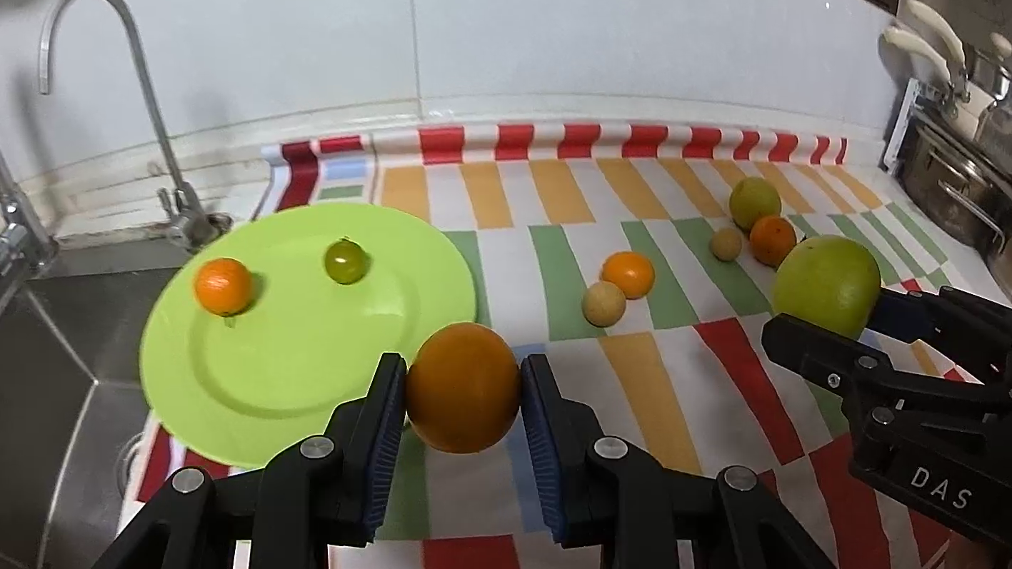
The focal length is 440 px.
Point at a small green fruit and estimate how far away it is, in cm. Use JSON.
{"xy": [347, 260], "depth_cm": 27.8}
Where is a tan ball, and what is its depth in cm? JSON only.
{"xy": [604, 303], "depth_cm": 25.0}
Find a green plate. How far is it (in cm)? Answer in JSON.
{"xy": [297, 384], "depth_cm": 22.4}
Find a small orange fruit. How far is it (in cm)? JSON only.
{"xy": [223, 285], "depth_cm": 24.6}
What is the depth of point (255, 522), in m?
0.055
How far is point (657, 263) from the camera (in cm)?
30.3
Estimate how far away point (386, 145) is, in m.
0.400
